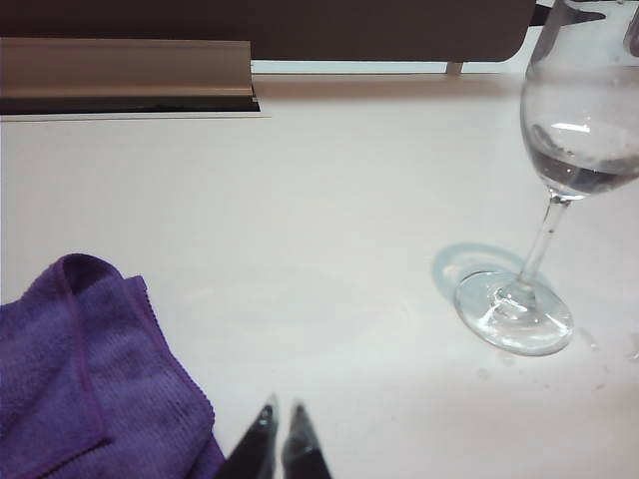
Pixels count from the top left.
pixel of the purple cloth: 85,370
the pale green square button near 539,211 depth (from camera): pale green square button not found
